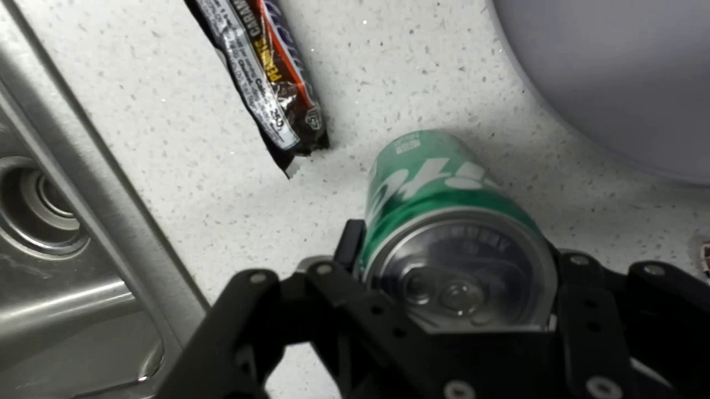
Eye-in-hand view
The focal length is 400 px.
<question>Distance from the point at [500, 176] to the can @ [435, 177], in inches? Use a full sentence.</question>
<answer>A string stretched from the can @ [435, 177] to the point at [500, 176] would measure 3.5 in.</answer>
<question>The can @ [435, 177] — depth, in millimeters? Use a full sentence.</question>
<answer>From where the picture was taken, the can @ [435, 177] is about 139 mm away.</answer>
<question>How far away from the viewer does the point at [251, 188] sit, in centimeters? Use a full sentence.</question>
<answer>Measured from the camera, the point at [251, 188] is 22.9 cm away.</answer>
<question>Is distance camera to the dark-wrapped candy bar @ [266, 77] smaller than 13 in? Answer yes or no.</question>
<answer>yes</answer>
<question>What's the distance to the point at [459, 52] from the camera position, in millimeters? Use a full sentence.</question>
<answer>From the viewpoint of this photo, the point at [459, 52] is 189 mm away.</answer>
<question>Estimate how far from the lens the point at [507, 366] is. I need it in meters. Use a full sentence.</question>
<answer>The point at [507, 366] has a depth from the camera of 0.083 m.</answer>
